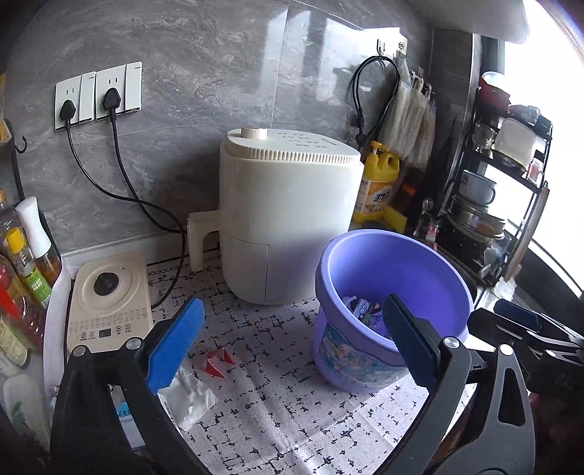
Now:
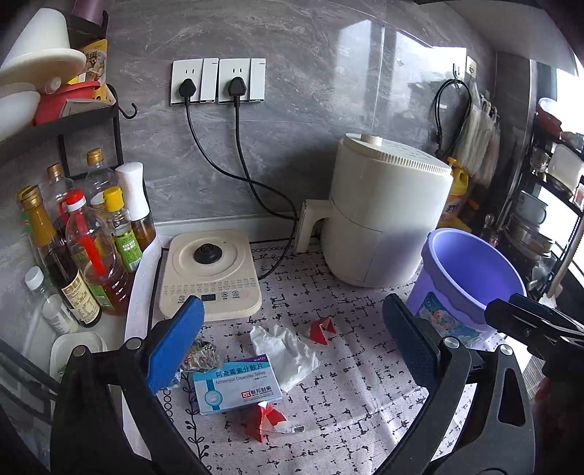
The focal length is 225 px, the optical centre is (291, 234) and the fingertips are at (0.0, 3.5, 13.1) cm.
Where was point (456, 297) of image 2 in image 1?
[352, 334]
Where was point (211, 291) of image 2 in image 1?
[107, 325]
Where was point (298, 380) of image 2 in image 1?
[195, 419]
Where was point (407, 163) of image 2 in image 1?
[295, 158]
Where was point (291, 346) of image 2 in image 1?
[185, 383]
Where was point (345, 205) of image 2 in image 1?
[227, 217]
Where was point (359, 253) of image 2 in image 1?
[250, 270]
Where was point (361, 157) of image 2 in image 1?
[233, 158]
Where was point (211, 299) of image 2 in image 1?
[107, 334]
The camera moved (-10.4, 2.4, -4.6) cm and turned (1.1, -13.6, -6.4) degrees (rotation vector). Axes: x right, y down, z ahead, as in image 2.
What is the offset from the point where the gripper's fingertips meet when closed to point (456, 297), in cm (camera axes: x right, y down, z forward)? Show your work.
Match in image 1: (352, 334)
Lens distortion: too large to triangulate
Depth by eye ≈ 19.4 cm
Right of the camera ≈ 18.3 cm
Down from the camera ≈ 7.0 cm
From the fingertips = (right, down, depth) - fingertips = (18.3, 7.0, 19.4) - (0.0, 3.5, 13.1) = (18.3, 3.5, 6.3) cm
Would closing now pinch that exact spot? no
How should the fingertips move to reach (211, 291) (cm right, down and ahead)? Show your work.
Match in image 1: (107, 325)
Lens distortion: too large to triangulate
Depth by eye ≈ 34.2 cm
Right of the camera ≈ -13.0 cm
Down from the camera ≈ 9.2 cm
From the fingertips = (right, down, depth) - fingertips = (-13.0, 9.2, 34.2) - (0.0, 3.5, 13.1) = (-13.0, 5.7, 21.1) cm
Would closing now pinch that exact spot? no
